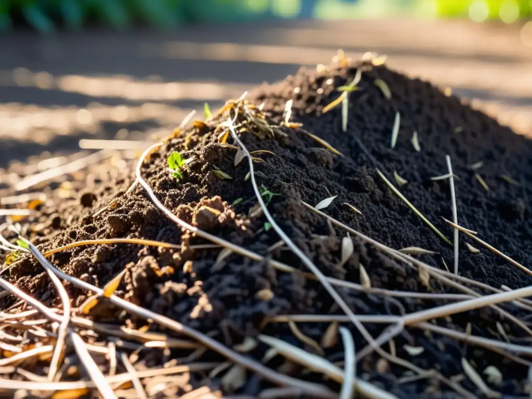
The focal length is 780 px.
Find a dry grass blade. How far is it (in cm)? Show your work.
Position in the image: (302, 253)
Edge pixels: (228, 120), (372, 346)
Span in the image = √((372 − 228)² + (346 − 120)²) = 268 px
Real span ≈ 12.0 cm
Depth = focal length × real span ÷ span in the image = 780 × 12.0 ÷ 268 = 34.9 cm
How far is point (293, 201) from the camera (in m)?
0.374
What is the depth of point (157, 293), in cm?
35.9
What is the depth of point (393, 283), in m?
0.370
